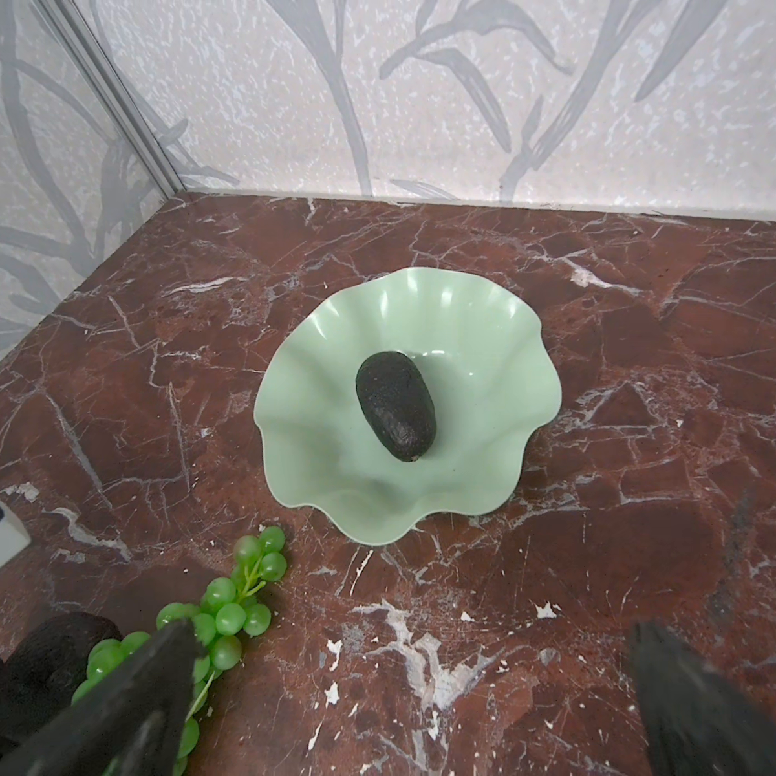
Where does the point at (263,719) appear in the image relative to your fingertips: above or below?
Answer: below
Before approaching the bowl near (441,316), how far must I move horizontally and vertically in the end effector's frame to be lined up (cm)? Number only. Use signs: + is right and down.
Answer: [+3.6, +3.3]
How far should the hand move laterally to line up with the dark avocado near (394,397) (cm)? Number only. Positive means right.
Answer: -0.6
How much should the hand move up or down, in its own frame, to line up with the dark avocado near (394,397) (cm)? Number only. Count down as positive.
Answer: +6.4
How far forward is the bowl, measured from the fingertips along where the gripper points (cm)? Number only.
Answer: 31.2
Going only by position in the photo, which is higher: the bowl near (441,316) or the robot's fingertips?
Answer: the bowl near (441,316)
